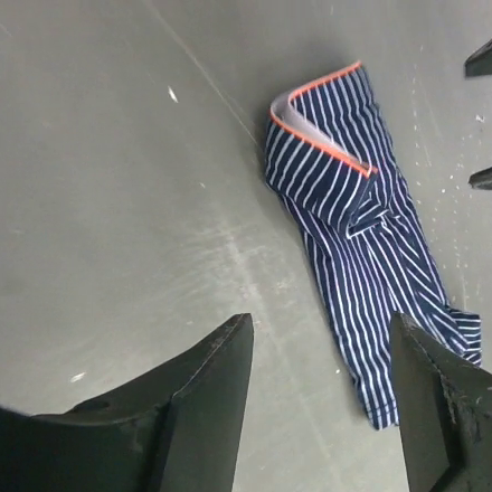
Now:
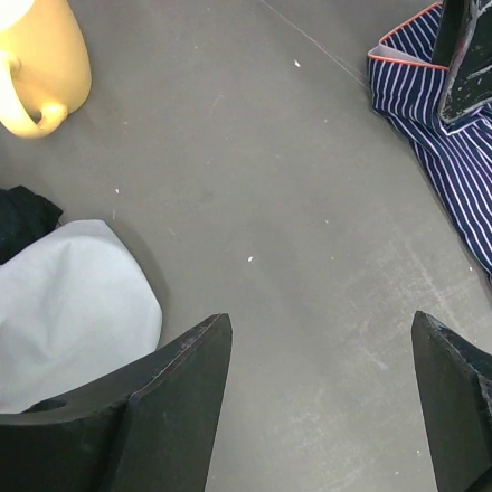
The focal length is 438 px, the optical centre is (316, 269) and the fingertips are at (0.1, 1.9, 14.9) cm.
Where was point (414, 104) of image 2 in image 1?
[320, 200]
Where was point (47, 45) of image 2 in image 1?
out of view
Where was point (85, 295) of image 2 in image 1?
out of view
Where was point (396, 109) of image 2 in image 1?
[296, 196]
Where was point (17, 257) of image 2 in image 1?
out of view
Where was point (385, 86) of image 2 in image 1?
[287, 164]
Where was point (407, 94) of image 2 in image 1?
[314, 185]
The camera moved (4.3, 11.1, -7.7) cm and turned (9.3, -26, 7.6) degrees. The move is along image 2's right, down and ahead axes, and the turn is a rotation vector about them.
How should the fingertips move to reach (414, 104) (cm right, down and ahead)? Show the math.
Match in image 1: (320, 200)
Lens distortion: small
Corrected for the turn = (320, 200) rotated by (-9.3, 26, -7.6) degrees = (527, 255)
Disparity in y = 255 - 104 = 151 px
Pixels from centre = 255 - 269 = -14 px
Depth = (focal length * move down - pixels from centre * move ahead) / disparity = (438 * 11.1 - (-14) * (-7.7)) / 151 = (4861.8 - 107.8) / 151 = 4754 / 151 = 31.5 cm
Right of the camera = (x - centre x) * depth / focal length = (414 - 316) * 31.5 / 438 = 7.0 cm
Down from the camera = (y - centre y) * depth / focal length = (104 - 269) * 31.5 / 438 = -11.9 cm
From the fingertips = (right, down, depth) - fingertips = (7.0, -11.9, 31.5) - (0.1, 1.9, 14.9) = (6.9, -13.8, 16.6) cm
Would the fingertips close on that exact spot? no
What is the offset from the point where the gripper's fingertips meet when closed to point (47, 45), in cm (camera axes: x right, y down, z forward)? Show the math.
Match in image 1: out of view, so can't triangulate
Depth ~ 24.3 cm
Right of the camera ~ -15.1 cm
Down from the camera ~ -12.6 cm
From the fingertips = (right, down, depth) - fingertips = (-15.1, -12.6, 24.3) - (0.1, 1.9, 14.9) = (-15.2, -14.5, 9.4) cm
Would the fingertips close on that exact spot? no
